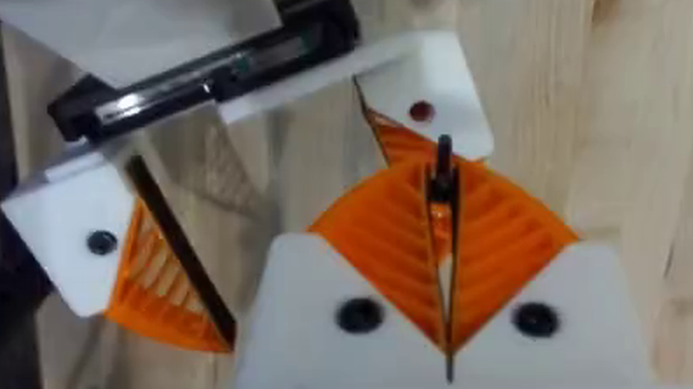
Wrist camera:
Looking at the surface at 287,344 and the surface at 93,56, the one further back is the surface at 93,56.
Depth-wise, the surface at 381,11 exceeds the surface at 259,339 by 25 cm.
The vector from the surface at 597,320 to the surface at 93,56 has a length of 14 cm.
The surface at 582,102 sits 41 cm from the camera.
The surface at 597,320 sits 13 cm from the camera.
